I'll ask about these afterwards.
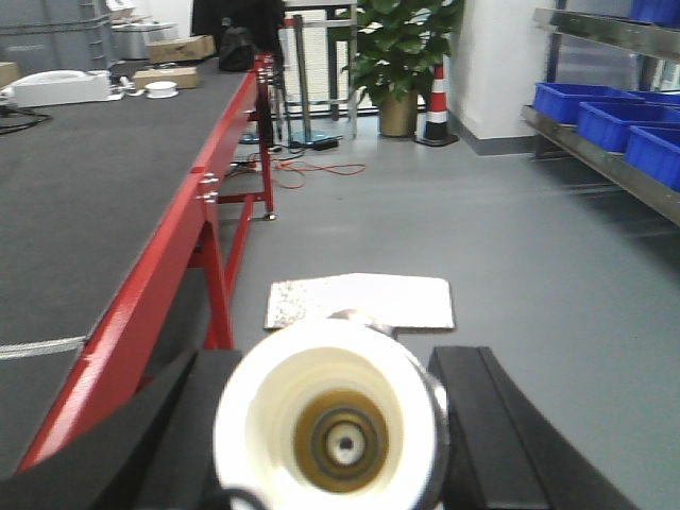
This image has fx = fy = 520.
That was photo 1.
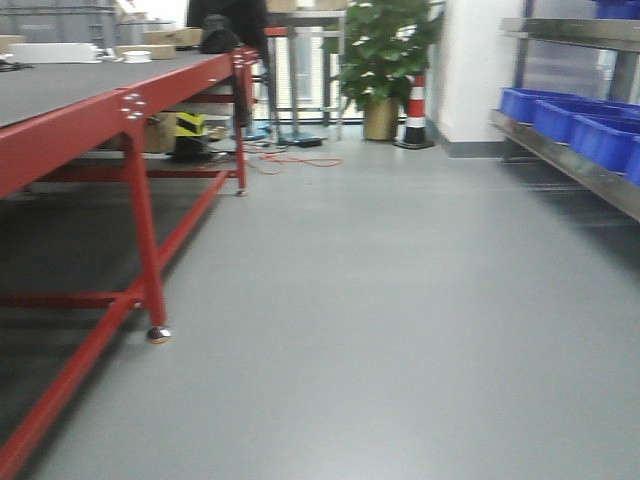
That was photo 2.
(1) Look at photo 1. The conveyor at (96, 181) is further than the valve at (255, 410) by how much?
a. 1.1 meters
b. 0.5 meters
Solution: a
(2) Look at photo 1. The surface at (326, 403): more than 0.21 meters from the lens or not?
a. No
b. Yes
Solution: a
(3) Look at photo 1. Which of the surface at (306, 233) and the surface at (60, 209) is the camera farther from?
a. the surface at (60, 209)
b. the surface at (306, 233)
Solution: b
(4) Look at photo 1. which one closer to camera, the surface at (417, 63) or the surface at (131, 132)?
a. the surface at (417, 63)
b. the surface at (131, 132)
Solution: b
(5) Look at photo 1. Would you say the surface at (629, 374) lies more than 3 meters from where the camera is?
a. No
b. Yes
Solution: a
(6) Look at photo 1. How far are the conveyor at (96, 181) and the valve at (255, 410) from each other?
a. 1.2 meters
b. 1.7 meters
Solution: a
